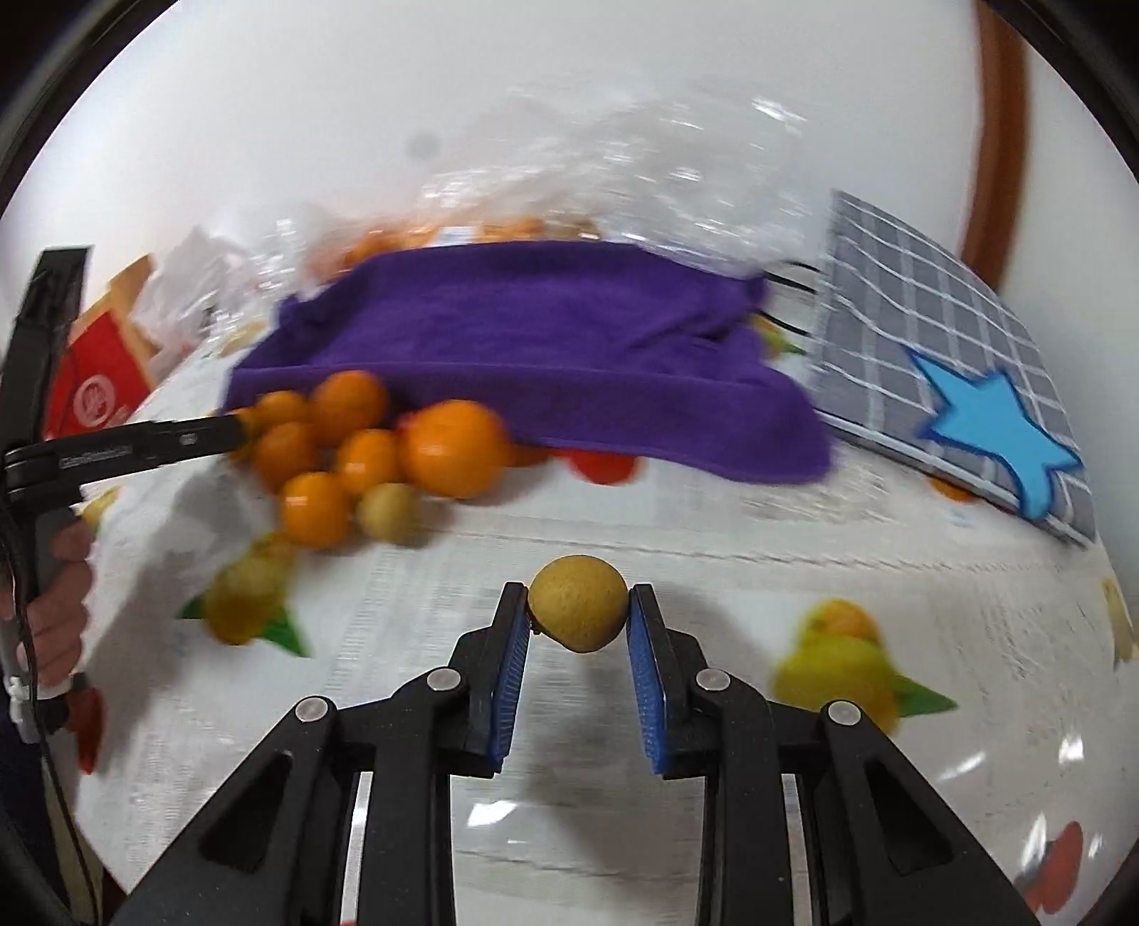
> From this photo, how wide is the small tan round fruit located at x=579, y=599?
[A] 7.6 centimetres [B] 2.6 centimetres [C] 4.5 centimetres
B
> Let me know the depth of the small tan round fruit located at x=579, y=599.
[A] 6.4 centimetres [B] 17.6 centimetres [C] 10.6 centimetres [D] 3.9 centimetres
C
